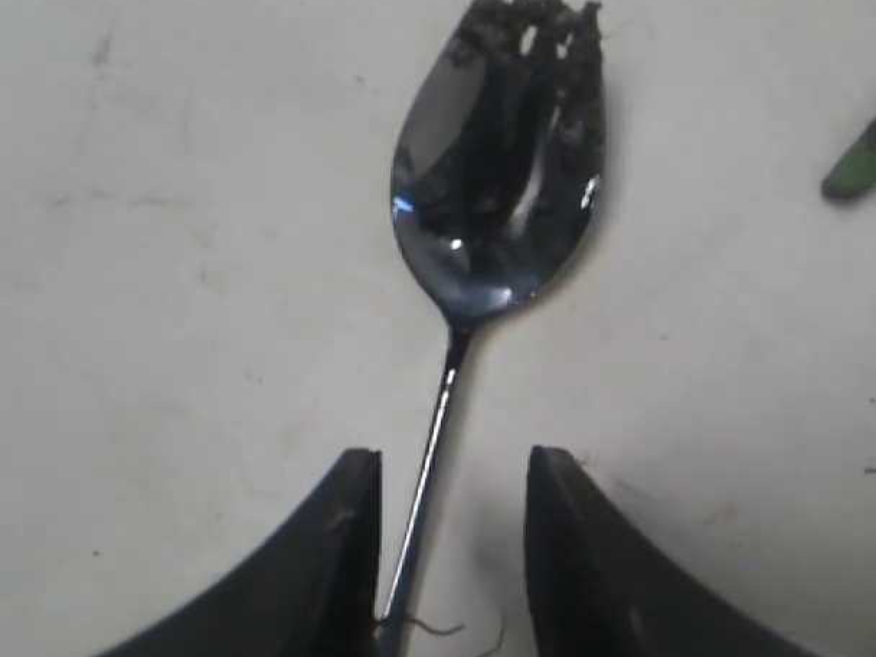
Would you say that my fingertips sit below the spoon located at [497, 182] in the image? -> Yes.
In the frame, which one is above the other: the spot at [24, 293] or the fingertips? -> The spot at [24, 293] appears above the fingertips in the frame.
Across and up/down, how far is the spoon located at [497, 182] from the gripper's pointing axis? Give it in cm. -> It's 0.8 cm right and 4.7 cm up in the gripper's frame.
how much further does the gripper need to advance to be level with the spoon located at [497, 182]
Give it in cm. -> It's 3.3 cm.
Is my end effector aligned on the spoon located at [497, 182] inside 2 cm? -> No.
